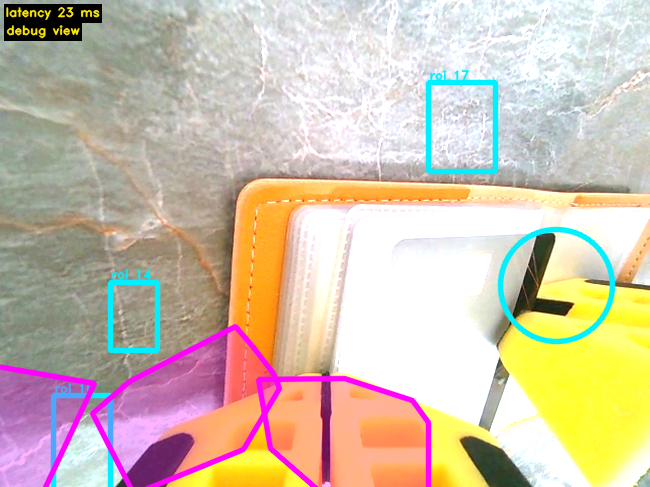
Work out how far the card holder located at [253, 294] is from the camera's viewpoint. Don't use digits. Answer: eighty-four millimetres
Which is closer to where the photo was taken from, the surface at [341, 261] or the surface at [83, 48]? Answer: the surface at [83, 48]
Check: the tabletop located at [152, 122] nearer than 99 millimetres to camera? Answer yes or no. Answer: yes
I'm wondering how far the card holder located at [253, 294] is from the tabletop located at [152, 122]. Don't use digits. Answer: thirty-eight millimetres
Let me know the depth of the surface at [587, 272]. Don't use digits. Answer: one hundred forty millimetres
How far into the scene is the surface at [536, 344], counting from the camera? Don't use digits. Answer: one hundred two millimetres
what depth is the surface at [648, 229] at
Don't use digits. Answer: one hundred forty-six millimetres
